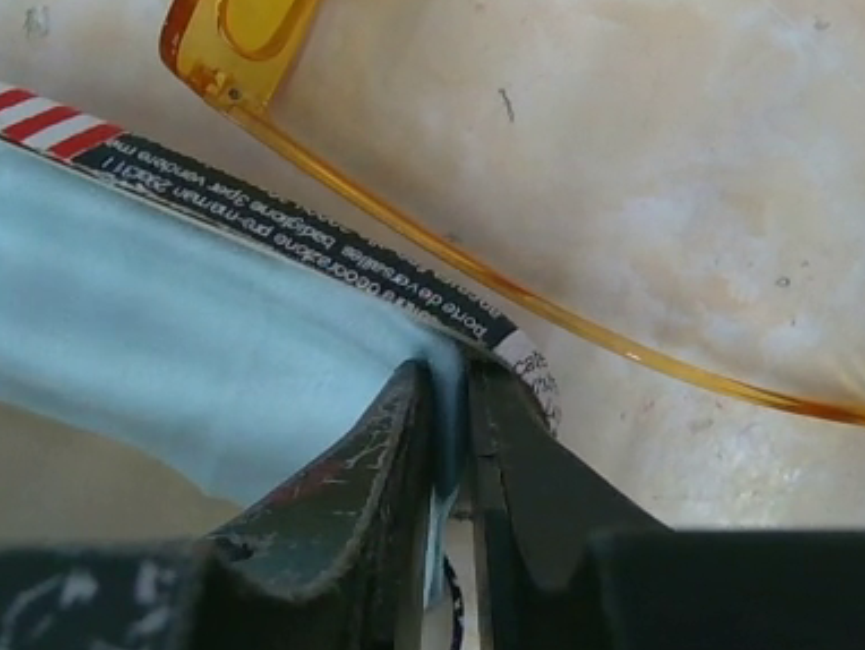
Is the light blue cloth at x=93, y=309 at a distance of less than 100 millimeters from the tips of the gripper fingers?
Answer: Yes.
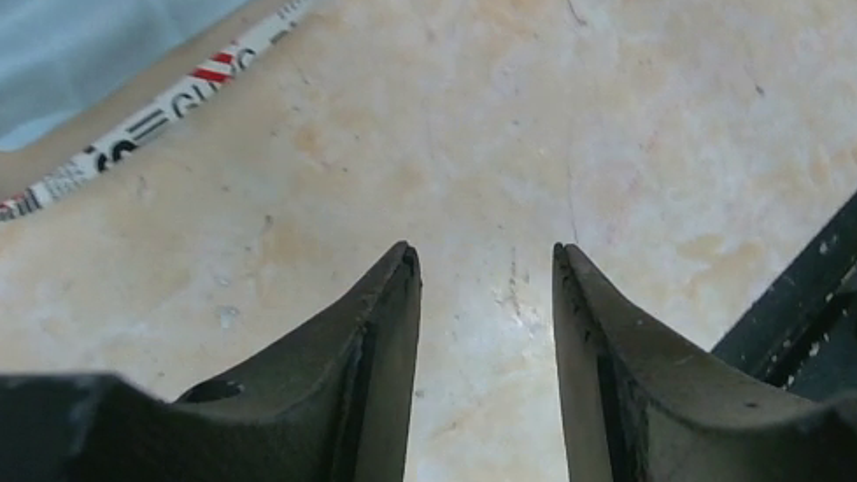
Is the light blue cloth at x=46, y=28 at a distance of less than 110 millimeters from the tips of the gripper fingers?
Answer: No.
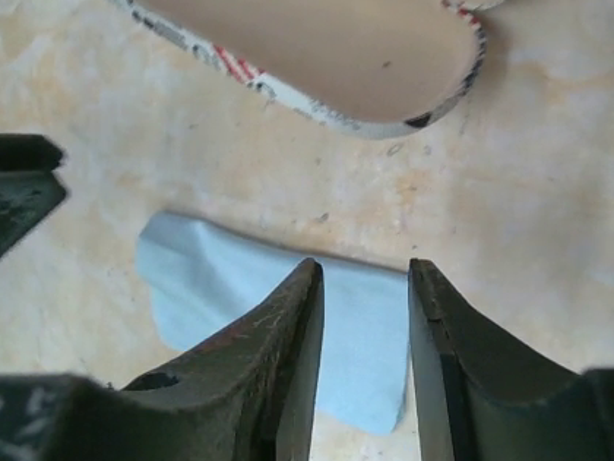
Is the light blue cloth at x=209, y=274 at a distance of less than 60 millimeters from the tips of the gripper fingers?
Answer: No.
